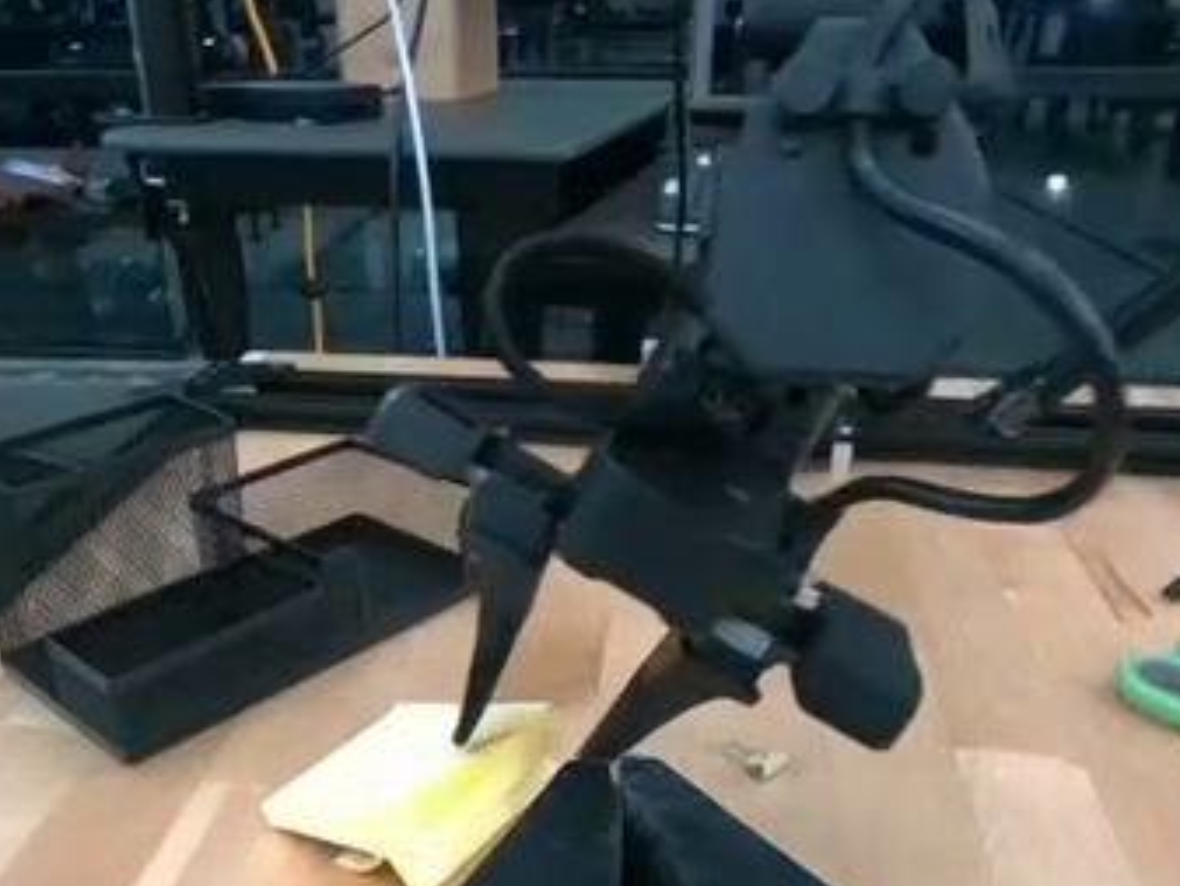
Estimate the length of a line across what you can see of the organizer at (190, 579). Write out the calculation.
Physical span ~ 14.3 cm
Edge pixels: (174, 395), (269, 696)
Span in pixels = sqrt((269 - 174)**2 + (696 - 395)**2) = 316 px
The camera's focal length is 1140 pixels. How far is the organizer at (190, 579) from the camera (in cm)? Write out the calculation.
Depth = focal length * physical span / span in pixels = 1140 * 14.3 / 316 = 51.6 cm
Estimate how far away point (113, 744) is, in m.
0.430
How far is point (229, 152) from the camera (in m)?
1.054
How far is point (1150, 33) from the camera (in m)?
3.207
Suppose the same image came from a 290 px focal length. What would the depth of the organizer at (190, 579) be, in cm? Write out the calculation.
Depth = focal length * physical span / span in pixels = 290 * 14.3 / 316 = 13.1 cm
